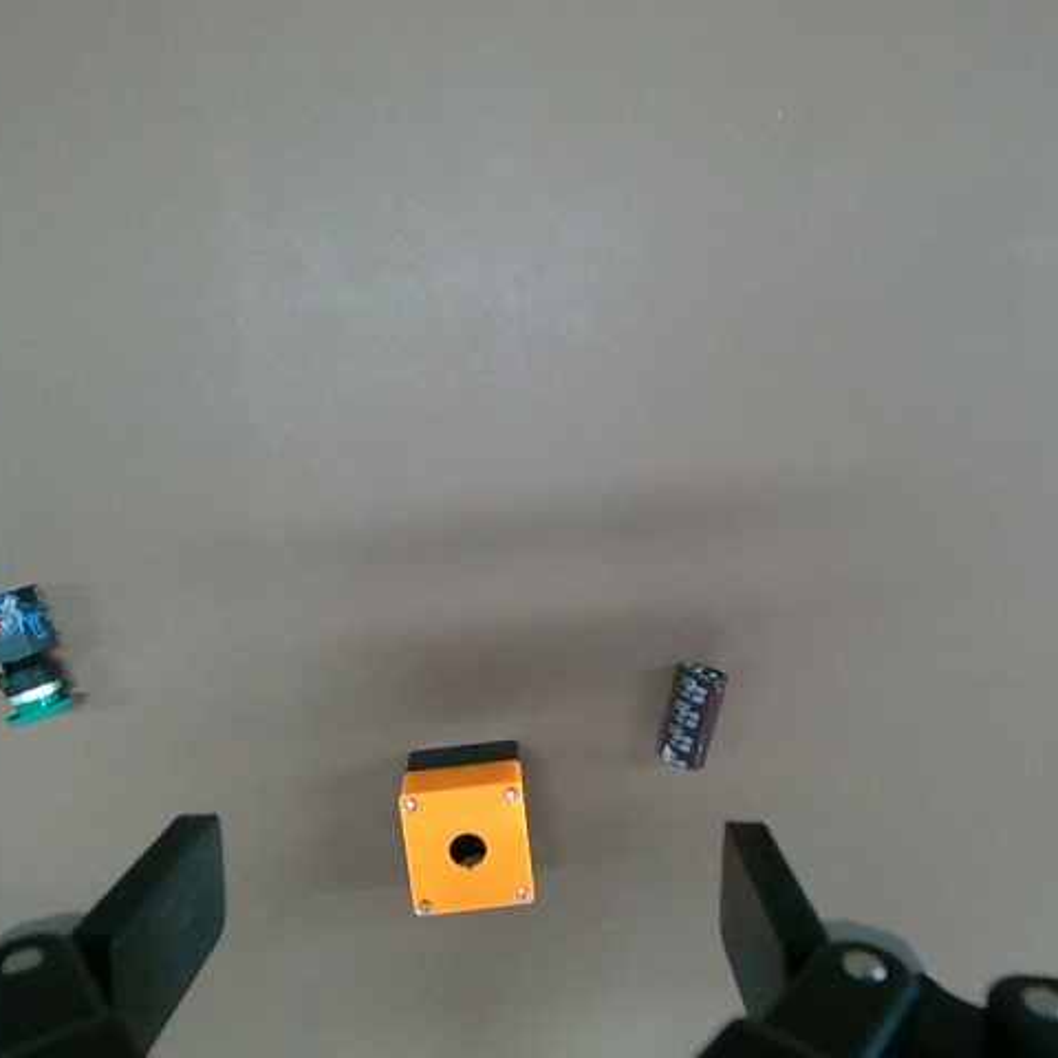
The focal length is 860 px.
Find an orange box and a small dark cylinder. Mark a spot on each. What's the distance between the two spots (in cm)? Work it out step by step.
Orange box: pixel (466, 838), depth ≈ 51.3 cm
Small dark cylinder: pixel (697, 713), depth ≈ 53.3 cm
Gap across the image ≈ 16.0 cm
Depth gap = 53.3 − 51.3 = 2.0 cm
Distance = √(gap across the image² + depth gap²) = √(16.0² + 2.0²) = 16.1 cm
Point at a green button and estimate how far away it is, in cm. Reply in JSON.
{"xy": [23, 657], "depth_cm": 49.8}
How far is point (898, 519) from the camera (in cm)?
54.4
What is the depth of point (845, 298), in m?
0.518
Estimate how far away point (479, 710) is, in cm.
54.8
